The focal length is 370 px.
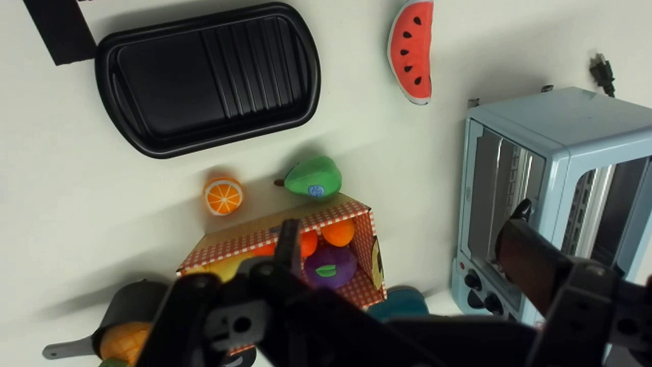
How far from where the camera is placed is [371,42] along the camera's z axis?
501 millimetres

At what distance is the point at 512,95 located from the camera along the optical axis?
1.948 ft

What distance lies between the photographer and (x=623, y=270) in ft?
1.759

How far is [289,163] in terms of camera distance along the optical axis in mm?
554

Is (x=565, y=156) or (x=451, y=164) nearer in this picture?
(x=565, y=156)

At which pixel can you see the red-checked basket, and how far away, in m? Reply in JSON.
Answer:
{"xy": [254, 231], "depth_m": 0.529}

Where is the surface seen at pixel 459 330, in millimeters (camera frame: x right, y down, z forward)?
(32, 36, 92)

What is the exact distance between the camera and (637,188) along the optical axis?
488 mm

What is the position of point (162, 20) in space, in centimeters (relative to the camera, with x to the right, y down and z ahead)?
(-19.1, -18.9, 43.2)

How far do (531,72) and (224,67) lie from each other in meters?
0.461

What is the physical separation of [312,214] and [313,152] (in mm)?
94

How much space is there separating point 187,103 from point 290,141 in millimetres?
145

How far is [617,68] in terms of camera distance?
62.0 cm

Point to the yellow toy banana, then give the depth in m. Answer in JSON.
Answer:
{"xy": [226, 267], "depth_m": 0.490}

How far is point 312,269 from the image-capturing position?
0.581 meters

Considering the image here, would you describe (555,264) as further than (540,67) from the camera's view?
No

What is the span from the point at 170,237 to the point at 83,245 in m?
0.115

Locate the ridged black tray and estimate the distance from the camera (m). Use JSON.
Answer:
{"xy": [168, 92], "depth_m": 0.465}

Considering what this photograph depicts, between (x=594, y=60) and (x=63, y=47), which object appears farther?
(x=594, y=60)

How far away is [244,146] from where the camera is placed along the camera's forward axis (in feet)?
1.719
